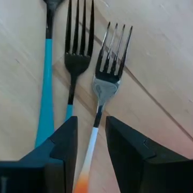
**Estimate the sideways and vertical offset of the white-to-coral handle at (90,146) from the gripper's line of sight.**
0.001 m left, then 0.037 m down

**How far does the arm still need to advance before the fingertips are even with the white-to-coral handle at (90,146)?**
0.029 m

